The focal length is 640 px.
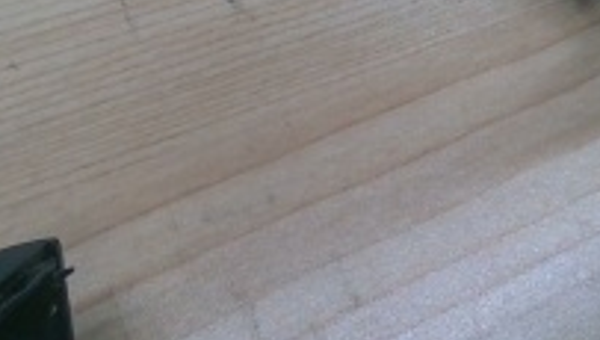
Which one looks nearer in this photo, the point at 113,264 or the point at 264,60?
the point at 113,264

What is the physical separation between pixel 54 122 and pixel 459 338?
0.274 ft

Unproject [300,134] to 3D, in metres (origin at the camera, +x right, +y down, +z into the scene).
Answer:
(0.000, -0.006, 0.120)

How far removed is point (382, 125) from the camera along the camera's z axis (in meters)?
0.120

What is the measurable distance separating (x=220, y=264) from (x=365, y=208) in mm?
27

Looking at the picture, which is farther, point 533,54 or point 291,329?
point 533,54

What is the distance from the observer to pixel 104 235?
111 mm

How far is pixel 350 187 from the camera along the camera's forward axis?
0.373 ft

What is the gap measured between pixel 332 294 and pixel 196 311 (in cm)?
2.2

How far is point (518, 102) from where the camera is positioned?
12.2cm

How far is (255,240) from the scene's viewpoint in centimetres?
10.9

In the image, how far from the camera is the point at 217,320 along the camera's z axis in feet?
0.334

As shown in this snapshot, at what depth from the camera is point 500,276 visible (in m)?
0.104

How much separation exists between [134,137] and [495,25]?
0.246ft

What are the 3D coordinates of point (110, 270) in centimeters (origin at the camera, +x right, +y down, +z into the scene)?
(-3.2, 1.7, 10.7)

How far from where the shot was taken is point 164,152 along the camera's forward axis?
11.9cm

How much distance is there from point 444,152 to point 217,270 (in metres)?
0.046

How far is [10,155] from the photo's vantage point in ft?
0.394

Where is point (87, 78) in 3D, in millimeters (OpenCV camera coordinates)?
(-42, -18, 129)

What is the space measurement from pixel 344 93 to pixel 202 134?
2.8 centimetres

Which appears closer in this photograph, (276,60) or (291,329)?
(291,329)
